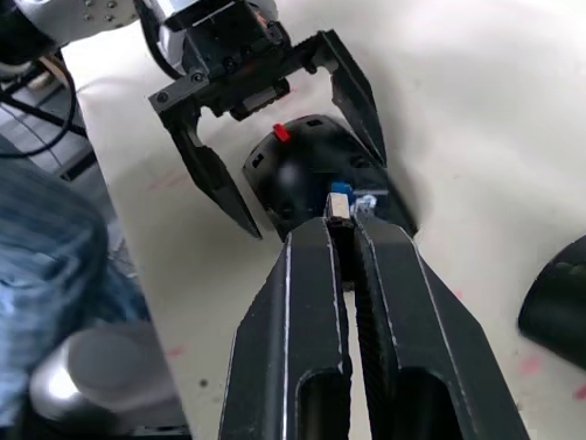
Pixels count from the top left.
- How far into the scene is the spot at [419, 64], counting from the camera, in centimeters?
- ~25.4 cm
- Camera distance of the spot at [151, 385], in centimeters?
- ~38.7 cm
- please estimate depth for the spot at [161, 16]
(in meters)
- ~0.169 m
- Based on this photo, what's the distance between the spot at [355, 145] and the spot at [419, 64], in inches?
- ~2.9 in
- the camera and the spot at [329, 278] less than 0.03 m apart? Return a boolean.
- false
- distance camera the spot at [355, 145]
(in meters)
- ~0.224 m
